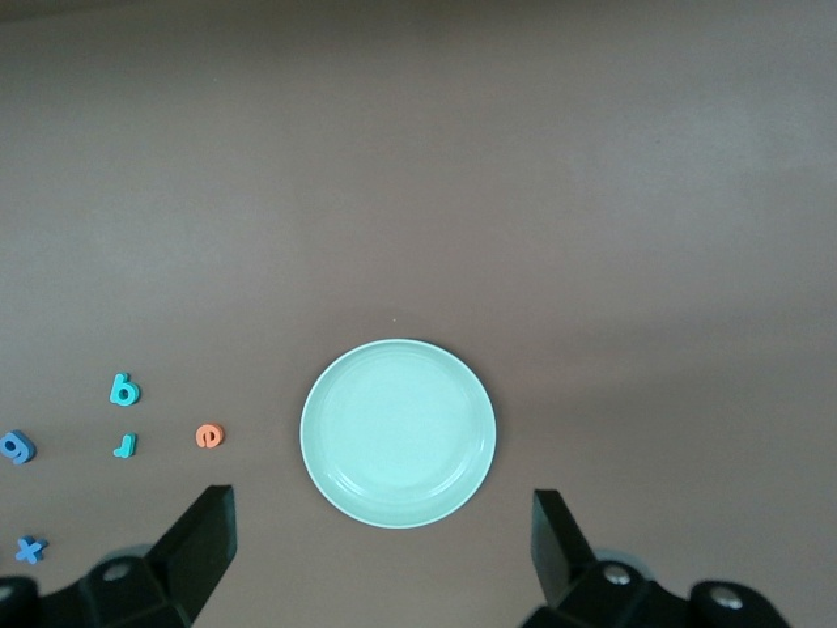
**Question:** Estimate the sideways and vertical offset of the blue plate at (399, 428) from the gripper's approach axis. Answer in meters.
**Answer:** Left by 0.009 m; down by 0.101 m.

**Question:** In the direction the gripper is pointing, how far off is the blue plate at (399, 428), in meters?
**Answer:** 0.361 m.

